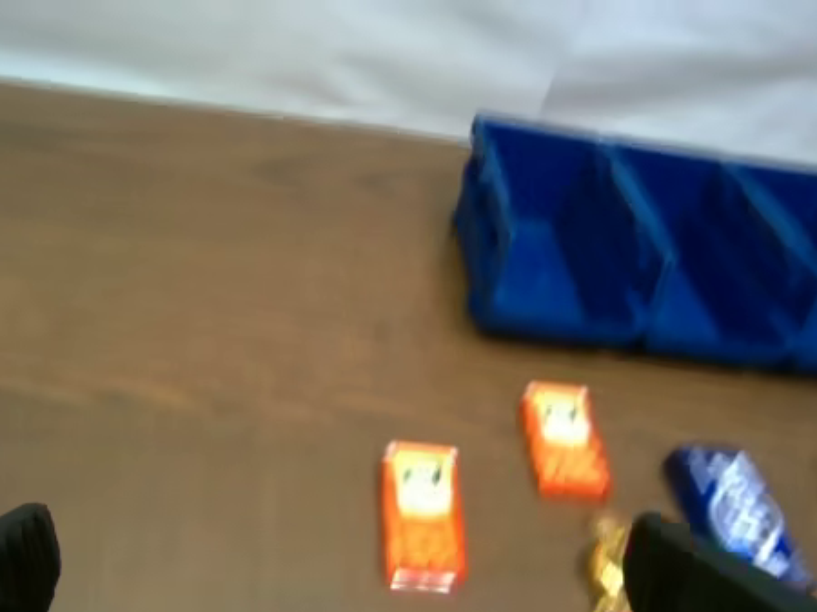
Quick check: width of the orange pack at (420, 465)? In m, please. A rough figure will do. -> 0.04 m
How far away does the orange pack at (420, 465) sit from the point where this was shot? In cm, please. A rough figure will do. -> 30 cm
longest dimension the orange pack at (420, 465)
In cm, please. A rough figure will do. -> 7 cm
